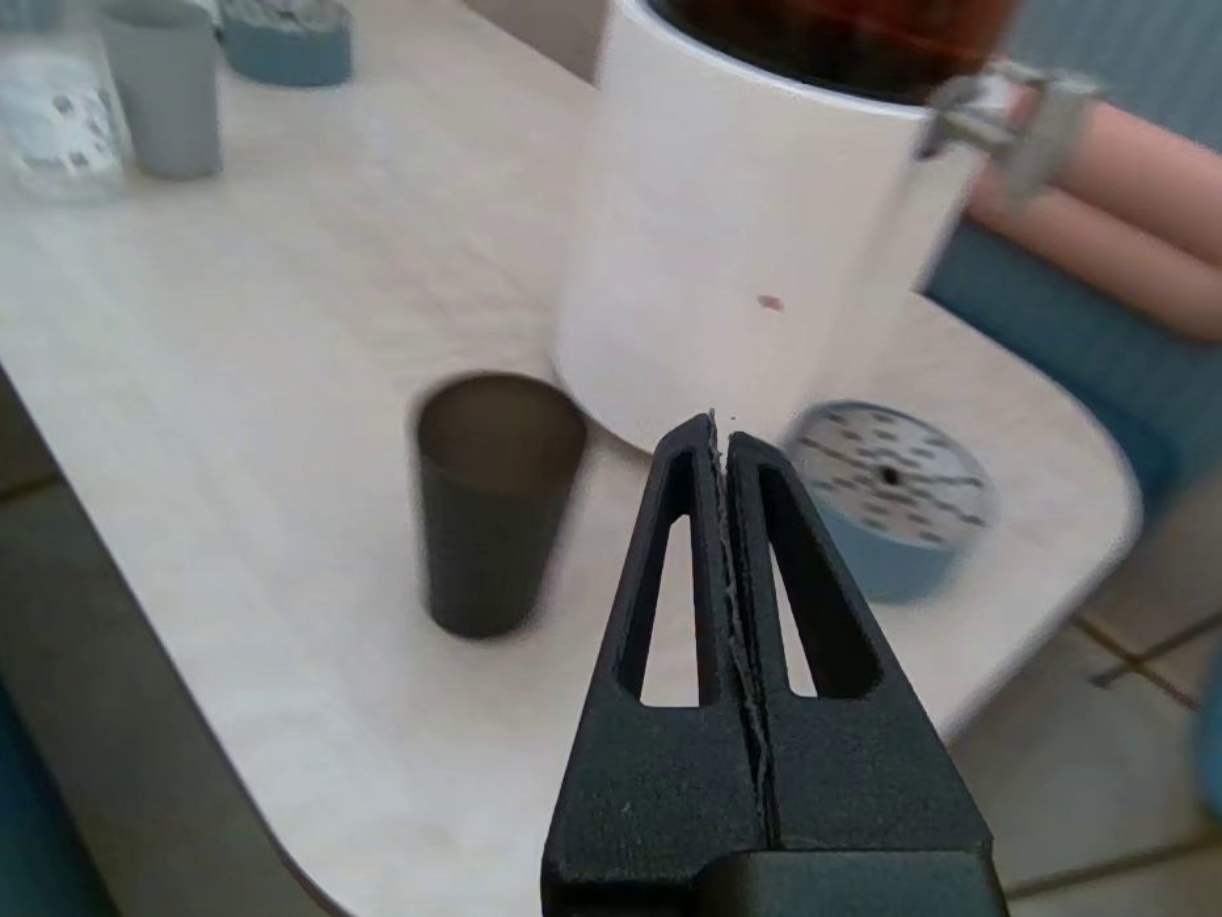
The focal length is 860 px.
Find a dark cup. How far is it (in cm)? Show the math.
Position in the image: (497, 424)
Opposite edges: (500, 374), (500, 632)
Apparent size = 632 - 374 = 258 px
Physical size ≈ 12.4 cm
Distance from the camera = focal length · physical size / apparent size = 860 · 12.4 / 258 = 41.3 cm
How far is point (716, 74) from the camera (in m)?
0.379
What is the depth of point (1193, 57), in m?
1.067
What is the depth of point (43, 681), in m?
1.153
